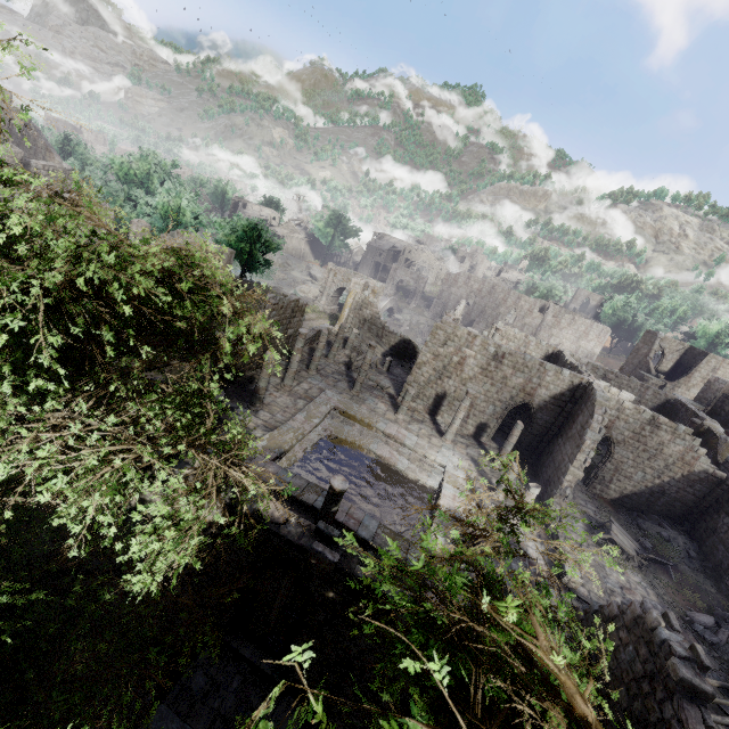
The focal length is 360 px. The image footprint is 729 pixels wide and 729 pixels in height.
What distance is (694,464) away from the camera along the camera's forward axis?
2238 cm

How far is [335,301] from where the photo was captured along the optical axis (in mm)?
49469

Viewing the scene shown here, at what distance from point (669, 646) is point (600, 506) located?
15670 mm

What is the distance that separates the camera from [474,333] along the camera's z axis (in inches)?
970

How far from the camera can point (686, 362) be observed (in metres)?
40.7

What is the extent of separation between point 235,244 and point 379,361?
2163cm

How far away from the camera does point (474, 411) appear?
26.0 m

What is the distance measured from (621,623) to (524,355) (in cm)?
1544

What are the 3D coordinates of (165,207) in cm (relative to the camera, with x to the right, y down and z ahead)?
(-2093, -1649, 3838)

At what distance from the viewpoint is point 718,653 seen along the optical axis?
50.8ft

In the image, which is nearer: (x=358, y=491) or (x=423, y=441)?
(x=358, y=491)

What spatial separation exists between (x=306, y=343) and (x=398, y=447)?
12.6 metres

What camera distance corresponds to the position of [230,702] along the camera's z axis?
346 inches

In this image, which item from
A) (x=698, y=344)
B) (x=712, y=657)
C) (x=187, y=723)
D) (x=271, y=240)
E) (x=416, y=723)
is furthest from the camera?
(x=698, y=344)

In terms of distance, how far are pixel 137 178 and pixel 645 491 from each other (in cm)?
6084

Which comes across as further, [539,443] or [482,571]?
[539,443]

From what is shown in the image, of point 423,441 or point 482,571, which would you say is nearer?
point 482,571

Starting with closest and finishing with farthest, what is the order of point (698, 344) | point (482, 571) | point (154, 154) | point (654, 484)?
point (482, 571) → point (654, 484) → point (154, 154) → point (698, 344)

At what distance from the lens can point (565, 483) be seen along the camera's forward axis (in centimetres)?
1964

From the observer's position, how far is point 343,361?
3056 centimetres

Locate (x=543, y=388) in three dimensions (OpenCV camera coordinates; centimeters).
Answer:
(1188, 162, 2414)

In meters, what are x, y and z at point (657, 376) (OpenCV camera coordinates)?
(30.10, 1.23, 37.41)

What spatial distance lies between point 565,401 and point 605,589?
1088 centimetres
